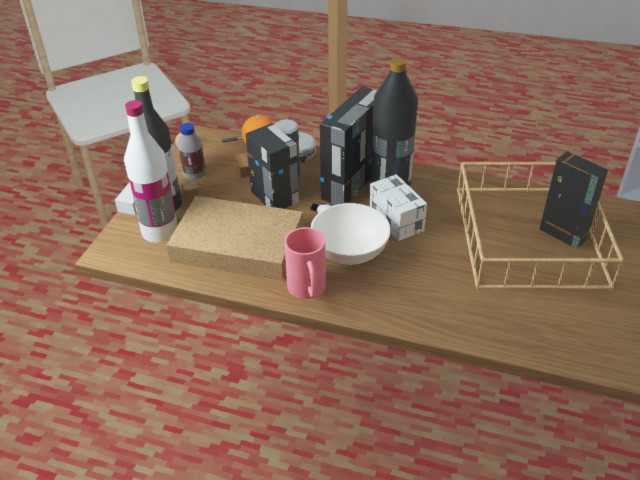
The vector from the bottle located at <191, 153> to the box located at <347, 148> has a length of 0.36 m.
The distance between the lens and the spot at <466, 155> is 3.21 m.
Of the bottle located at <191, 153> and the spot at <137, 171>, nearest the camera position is the spot at <137, 171>.
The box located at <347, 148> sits 1.47 m from the camera.
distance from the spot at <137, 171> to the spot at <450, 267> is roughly 0.63 m
